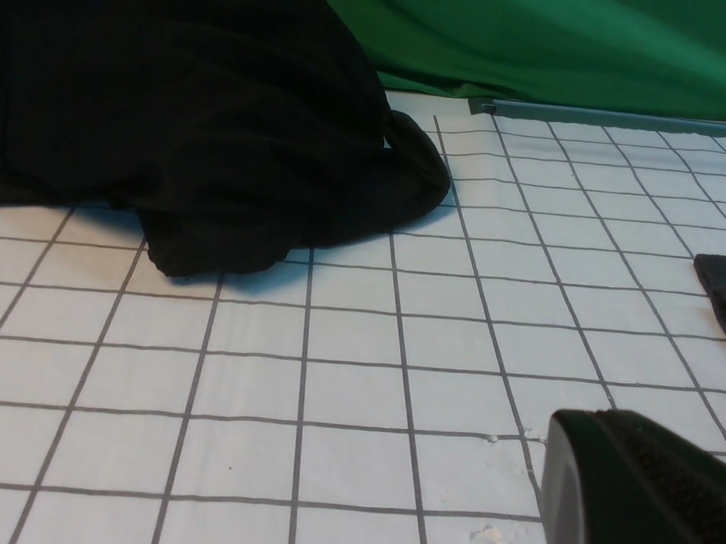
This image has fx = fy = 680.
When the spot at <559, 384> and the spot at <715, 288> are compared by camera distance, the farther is the spot at <715, 288>.
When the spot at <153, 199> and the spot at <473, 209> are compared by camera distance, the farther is the spot at <473, 209>.
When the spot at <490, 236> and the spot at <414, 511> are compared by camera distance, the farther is the spot at <490, 236>.
